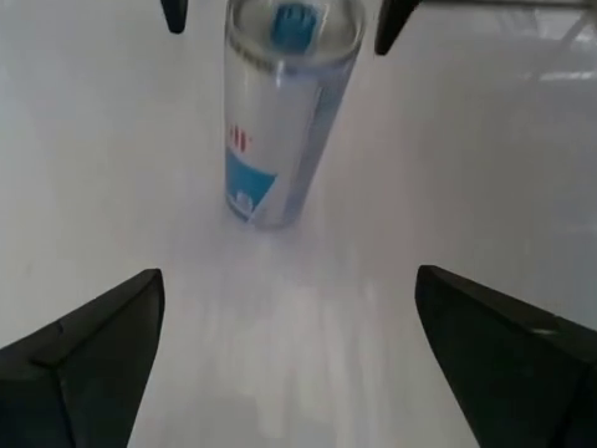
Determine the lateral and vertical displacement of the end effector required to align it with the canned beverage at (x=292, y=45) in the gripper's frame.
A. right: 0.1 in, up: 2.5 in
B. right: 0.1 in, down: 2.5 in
A. right: 0.1 in, up: 2.5 in

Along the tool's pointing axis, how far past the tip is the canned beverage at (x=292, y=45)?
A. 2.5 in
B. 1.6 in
A. 2.5 in

